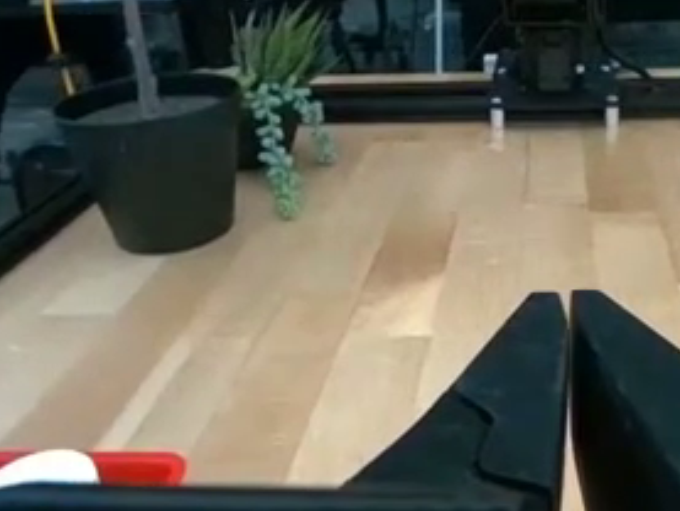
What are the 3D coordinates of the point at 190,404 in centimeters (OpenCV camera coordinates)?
(-6.9, 7.0, 40.2)

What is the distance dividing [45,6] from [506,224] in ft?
5.592

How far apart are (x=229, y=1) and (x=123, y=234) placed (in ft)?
2.228

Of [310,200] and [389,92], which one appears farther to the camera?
[389,92]

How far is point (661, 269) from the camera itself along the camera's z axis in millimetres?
455

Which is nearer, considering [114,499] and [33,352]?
[114,499]

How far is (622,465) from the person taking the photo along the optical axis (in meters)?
0.074

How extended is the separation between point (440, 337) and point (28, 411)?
0.665 feet

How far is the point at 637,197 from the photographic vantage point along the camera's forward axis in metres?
0.546

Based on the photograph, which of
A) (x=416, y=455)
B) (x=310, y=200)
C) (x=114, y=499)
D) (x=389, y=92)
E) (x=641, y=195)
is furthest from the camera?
(x=389, y=92)

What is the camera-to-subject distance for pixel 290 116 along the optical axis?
658 mm

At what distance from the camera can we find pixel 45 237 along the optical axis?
592mm

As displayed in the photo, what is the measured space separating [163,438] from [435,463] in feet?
1.106

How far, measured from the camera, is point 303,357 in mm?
425

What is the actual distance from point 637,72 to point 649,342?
705 millimetres

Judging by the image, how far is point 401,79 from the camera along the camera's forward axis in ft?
2.743

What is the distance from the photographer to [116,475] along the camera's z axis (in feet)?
0.923

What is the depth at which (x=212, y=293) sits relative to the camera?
0.496m

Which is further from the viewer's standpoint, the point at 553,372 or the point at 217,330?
the point at 217,330

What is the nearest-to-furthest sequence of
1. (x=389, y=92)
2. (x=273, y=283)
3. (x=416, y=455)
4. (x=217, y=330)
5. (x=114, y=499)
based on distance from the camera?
(x=114, y=499) → (x=416, y=455) → (x=217, y=330) → (x=273, y=283) → (x=389, y=92)

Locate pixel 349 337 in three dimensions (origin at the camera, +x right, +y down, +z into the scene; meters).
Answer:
(0.007, 0.043, 0.435)

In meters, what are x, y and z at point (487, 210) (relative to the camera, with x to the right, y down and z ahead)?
(0.106, -0.032, 0.558)

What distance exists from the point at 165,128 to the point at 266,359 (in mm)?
164
